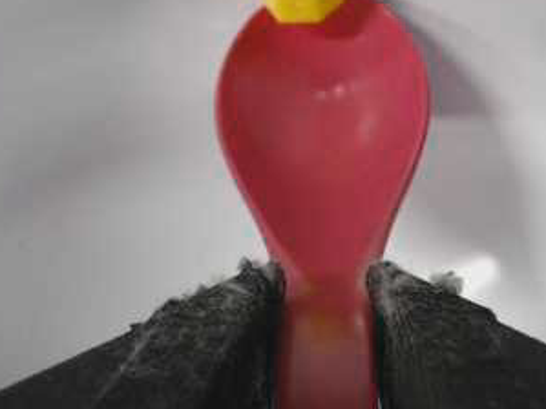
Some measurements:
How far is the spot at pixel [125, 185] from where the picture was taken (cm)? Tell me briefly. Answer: It's about 24.2 centimeters away.
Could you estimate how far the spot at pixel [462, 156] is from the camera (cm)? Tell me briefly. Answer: I'd estimate 23.5 centimeters.
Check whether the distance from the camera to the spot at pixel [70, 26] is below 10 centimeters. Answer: No.
